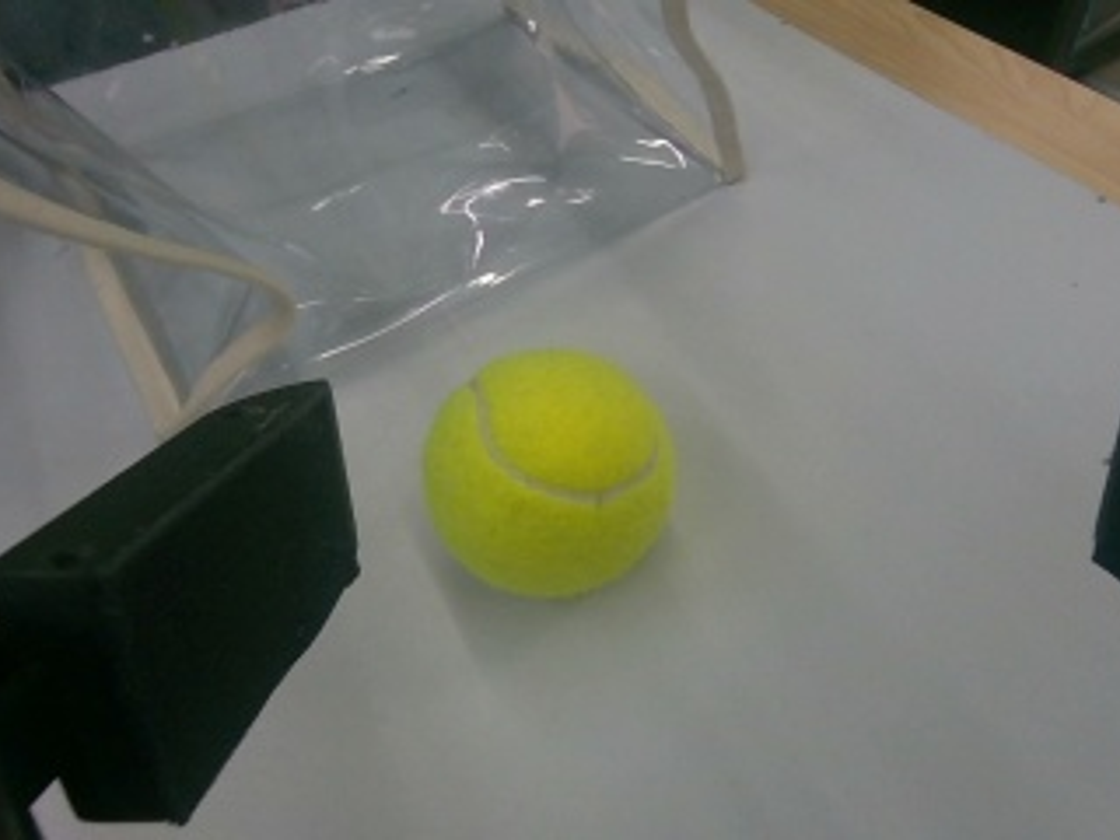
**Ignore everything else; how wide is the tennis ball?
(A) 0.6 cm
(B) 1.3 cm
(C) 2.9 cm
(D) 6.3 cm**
D

